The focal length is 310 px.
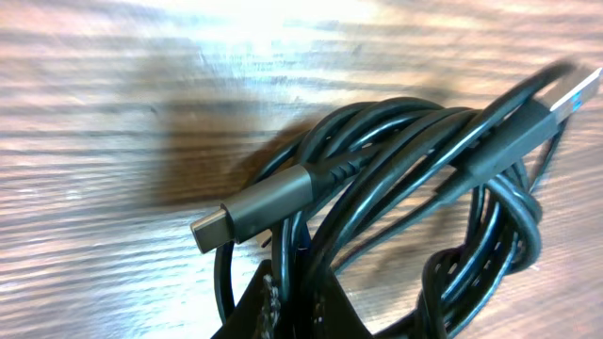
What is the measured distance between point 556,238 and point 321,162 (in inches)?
6.67

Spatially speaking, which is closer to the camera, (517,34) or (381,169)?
(381,169)

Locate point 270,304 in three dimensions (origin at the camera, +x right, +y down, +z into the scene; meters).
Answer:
(-0.007, 0.030, 0.068)

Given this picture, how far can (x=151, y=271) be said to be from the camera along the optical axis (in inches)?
4.58

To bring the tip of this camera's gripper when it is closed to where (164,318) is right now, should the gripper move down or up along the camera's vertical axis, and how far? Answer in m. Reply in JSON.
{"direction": "down", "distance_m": 0.026}

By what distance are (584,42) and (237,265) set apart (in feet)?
0.65

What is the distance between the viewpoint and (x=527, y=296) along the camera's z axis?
179 mm

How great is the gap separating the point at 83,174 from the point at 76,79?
0.03 meters

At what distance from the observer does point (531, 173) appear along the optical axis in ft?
0.52

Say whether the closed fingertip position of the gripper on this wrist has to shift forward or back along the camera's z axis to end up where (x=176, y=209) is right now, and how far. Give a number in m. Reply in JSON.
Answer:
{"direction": "forward", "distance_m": 0.019}

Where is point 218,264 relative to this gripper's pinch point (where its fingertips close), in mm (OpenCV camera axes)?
(-27, -2, 7)

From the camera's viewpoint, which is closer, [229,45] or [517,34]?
[229,45]

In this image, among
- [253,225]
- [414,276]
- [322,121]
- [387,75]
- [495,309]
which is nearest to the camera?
[253,225]

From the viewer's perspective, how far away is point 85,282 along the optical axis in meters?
0.11

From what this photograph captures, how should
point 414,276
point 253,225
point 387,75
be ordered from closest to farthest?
point 253,225
point 387,75
point 414,276

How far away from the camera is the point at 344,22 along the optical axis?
0.386ft

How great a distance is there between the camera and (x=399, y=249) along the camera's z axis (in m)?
0.15

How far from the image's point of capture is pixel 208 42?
4.18 inches

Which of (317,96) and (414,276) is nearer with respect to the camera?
(317,96)

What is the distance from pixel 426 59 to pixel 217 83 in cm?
8.8

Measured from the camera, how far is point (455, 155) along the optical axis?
0.09 meters

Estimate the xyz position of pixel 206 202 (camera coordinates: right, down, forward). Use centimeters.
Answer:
(-3.7, 1.3, 11.7)

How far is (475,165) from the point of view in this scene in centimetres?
8.6

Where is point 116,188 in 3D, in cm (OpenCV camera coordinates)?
(-6.6, 0.7, 10.7)

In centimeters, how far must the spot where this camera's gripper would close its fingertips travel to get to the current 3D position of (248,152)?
5.0

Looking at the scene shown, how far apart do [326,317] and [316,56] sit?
92 mm

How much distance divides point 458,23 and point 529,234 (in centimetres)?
9.1
